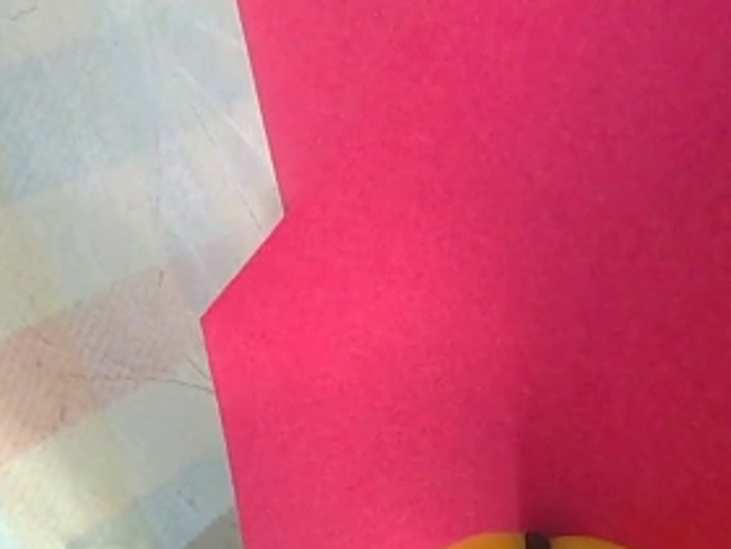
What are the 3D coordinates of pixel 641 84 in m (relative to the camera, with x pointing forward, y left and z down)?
(0.061, -0.017, -0.012)

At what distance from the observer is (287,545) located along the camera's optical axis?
0.129 metres

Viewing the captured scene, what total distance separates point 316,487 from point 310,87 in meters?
0.049

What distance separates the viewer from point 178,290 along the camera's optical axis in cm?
13.6

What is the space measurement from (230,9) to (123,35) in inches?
0.93

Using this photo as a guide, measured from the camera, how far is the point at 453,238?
82 millimetres

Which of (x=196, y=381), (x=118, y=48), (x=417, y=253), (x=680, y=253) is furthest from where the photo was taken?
(x=196, y=381)

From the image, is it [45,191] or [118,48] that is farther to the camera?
[45,191]

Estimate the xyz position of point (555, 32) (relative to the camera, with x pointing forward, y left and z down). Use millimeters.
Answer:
(65, -12, -16)

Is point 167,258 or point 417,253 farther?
point 167,258

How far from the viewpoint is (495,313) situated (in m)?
0.082

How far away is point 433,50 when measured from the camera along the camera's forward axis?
75mm

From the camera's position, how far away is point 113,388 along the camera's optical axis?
17.8 cm

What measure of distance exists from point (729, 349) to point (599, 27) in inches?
0.90

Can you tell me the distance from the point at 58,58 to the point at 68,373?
76mm

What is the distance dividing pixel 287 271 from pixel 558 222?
0.123ft

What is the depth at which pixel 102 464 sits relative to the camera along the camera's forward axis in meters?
0.204

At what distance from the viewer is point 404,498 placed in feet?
0.340

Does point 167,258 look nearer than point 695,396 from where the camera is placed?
No

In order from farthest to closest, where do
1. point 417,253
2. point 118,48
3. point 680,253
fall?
point 118,48 > point 417,253 > point 680,253

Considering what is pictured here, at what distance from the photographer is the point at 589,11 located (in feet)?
0.202

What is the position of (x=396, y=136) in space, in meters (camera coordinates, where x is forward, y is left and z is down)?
(0.083, -0.003, -0.011)

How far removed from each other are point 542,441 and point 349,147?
3.0 cm
